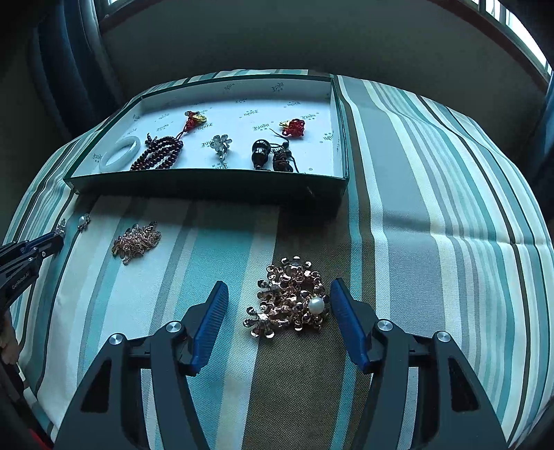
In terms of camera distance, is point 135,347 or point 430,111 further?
point 430,111

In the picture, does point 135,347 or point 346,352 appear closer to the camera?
point 135,347

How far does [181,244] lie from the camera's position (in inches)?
5.63

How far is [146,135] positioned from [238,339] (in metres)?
0.28

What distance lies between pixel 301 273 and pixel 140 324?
4.58 inches

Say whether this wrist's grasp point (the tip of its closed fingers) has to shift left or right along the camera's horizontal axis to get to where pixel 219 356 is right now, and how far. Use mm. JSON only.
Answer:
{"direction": "left", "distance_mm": 37}

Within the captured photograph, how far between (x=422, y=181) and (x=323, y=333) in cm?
16.7

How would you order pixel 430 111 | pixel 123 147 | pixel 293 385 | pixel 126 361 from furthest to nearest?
pixel 430 111 > pixel 123 147 > pixel 293 385 > pixel 126 361

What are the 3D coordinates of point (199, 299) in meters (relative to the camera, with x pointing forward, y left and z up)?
(0.122, 0.051, -0.043)

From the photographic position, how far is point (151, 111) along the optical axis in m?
0.28

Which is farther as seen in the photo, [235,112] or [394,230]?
[235,112]

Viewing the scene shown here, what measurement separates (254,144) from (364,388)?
201 millimetres

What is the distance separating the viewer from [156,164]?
191 mm

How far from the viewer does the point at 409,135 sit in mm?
213

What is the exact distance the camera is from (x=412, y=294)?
0.380 feet

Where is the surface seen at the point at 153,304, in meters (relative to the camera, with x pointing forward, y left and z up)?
(0.120, 0.087, -0.049)

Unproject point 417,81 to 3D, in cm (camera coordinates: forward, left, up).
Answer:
(47.0, -46.9, 51.7)

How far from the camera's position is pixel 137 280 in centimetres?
12.8

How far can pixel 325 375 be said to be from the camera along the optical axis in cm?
9.6

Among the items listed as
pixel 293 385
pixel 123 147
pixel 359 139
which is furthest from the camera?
pixel 123 147

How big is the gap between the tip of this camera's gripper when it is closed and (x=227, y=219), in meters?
0.07

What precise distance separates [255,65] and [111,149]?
22.63 inches

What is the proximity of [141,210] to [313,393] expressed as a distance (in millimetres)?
195

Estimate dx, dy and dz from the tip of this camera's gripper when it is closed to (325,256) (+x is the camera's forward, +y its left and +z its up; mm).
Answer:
(4, -28, 21)

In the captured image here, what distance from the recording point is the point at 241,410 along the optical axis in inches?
3.39

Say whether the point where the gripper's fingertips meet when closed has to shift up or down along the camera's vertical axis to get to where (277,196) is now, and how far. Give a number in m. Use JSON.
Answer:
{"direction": "up", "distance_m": 0.061}

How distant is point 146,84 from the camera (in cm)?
58.3
